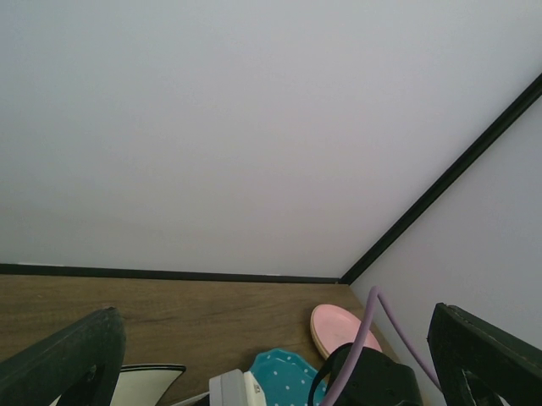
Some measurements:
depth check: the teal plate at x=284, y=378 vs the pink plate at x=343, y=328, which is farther The pink plate
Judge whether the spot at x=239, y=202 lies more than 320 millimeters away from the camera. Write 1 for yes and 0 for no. 1
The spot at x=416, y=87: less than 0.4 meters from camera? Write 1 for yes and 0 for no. 0
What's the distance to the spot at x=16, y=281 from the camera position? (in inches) Roughly 19.2 inches
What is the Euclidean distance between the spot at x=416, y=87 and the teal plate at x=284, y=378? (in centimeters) Roughly 63.0 centimeters
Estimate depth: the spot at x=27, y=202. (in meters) Roughly 0.465 meters
